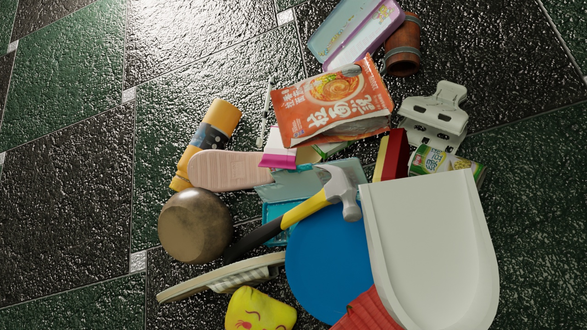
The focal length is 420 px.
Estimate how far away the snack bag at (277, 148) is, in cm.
83.9
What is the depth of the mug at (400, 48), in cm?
89.1
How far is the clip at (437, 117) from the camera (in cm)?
79.5
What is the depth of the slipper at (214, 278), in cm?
80.0
